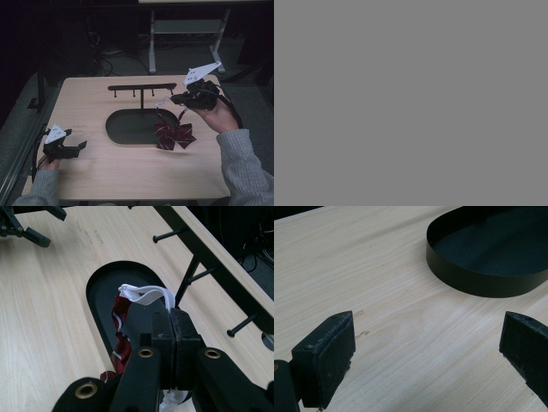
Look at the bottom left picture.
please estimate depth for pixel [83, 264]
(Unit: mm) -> 429
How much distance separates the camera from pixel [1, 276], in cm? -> 39.3
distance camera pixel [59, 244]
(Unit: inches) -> 17.9
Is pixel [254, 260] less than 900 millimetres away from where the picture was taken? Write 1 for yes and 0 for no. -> 0
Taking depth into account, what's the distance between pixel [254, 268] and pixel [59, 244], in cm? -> 151.1
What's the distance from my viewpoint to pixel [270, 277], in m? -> 1.406
